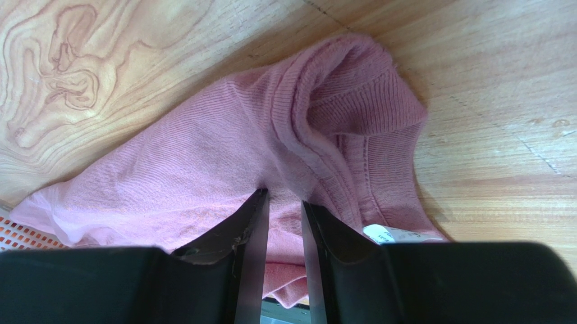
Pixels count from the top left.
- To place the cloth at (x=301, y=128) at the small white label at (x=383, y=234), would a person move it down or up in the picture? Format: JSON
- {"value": "down"}
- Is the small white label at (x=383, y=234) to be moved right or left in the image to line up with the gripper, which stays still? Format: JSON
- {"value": "left"}
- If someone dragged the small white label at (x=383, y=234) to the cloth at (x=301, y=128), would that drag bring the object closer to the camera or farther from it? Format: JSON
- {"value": "closer"}
